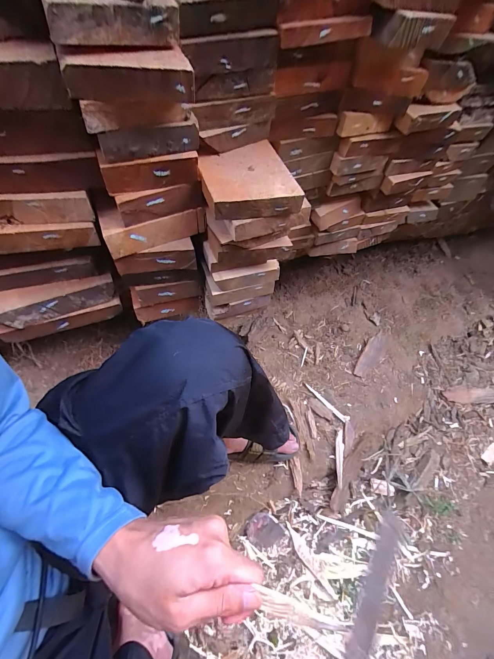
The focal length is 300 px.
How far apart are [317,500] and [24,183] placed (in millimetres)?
810

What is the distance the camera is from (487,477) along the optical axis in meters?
0.802

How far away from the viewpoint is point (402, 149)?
571 mm

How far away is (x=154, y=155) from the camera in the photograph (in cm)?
37.0

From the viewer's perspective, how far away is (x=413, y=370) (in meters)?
0.906

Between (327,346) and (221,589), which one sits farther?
(327,346)

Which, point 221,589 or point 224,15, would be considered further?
point 224,15

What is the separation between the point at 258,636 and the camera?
1.942ft

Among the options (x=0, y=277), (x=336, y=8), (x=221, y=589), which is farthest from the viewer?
(x=0, y=277)

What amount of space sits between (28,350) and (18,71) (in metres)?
0.559

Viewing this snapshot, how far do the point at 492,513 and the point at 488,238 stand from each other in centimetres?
91.4

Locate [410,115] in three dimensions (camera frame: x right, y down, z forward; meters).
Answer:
(0.282, -0.369, 0.520)

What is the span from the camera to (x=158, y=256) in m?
0.466

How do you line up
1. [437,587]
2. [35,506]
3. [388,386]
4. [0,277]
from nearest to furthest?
[35,506] < [0,277] < [437,587] < [388,386]

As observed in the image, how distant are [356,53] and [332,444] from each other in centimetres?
73.0

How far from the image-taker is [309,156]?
52.5 cm

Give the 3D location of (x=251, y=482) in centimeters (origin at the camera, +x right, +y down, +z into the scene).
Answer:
(0.9, 35.1, 69.1)

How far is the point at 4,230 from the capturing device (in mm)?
403

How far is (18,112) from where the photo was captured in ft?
1.023

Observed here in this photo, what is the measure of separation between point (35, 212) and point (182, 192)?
0.635 ft

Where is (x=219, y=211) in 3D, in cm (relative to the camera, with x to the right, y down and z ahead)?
(-3.7, -15.5, 39.7)

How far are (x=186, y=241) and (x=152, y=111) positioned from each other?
0.178 metres

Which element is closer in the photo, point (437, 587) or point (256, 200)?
point (256, 200)
